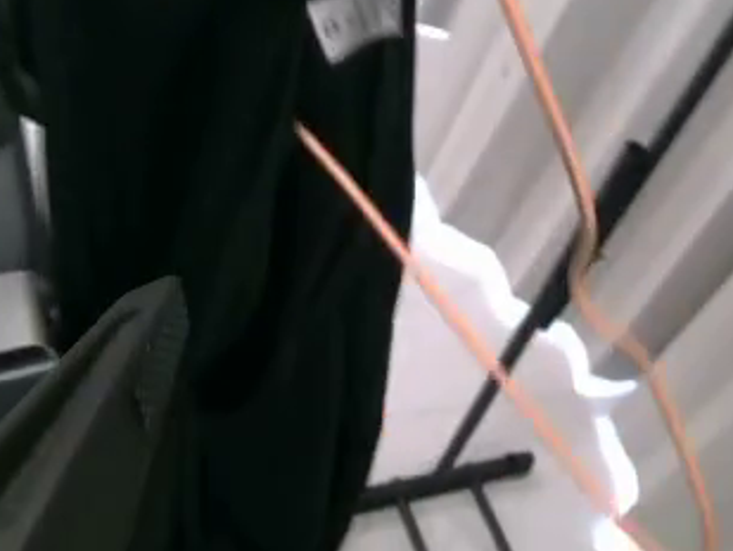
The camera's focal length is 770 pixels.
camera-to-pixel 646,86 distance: 1.36 meters
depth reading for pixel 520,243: 1.73 meters
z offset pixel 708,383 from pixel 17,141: 0.80 meters
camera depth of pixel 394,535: 1.20 meters
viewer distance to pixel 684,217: 1.32 meters
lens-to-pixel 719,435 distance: 1.25 meters
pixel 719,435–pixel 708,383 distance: 0.09 meters
